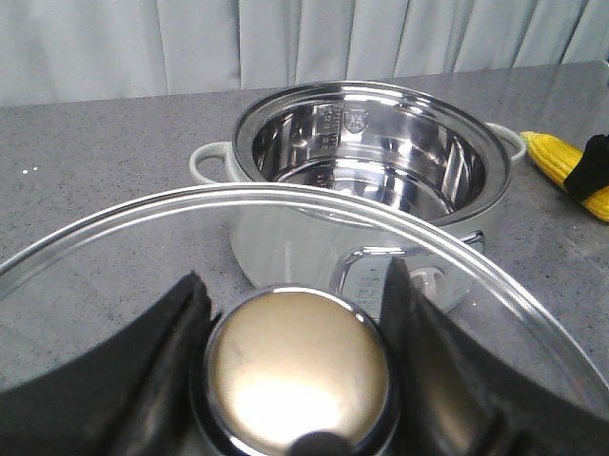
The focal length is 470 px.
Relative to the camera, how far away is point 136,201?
0.173 meters

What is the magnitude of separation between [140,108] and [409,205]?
443 millimetres

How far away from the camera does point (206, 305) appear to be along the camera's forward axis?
11.3 centimetres

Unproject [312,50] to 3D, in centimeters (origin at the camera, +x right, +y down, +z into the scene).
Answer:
(1.2, -25.9, 77.6)

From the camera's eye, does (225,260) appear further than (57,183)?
No

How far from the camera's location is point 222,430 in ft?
0.282

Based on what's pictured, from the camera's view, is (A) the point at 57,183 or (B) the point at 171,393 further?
(A) the point at 57,183

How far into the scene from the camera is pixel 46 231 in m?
0.481

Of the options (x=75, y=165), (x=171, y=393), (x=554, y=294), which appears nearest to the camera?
(x=171, y=393)

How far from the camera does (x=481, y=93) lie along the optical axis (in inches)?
32.39

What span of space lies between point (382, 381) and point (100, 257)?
40.8cm

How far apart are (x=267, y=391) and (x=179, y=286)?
0.033m

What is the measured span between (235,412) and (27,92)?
0.730m

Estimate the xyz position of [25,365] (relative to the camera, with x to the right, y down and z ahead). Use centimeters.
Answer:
(-21.1, 11.9, 35.4)

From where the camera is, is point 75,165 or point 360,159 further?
point 75,165

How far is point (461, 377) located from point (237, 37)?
28.10 inches

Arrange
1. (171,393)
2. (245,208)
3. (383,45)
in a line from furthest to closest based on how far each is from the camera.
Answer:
1. (383,45)
2. (245,208)
3. (171,393)

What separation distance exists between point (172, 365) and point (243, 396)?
0.048 ft

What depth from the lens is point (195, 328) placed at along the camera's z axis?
103 millimetres

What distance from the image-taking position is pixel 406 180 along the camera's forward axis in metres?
0.483

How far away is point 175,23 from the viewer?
0.673 m

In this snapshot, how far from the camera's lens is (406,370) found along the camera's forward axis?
98 millimetres

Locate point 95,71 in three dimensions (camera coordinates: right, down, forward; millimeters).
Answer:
(-306, -198, 686)
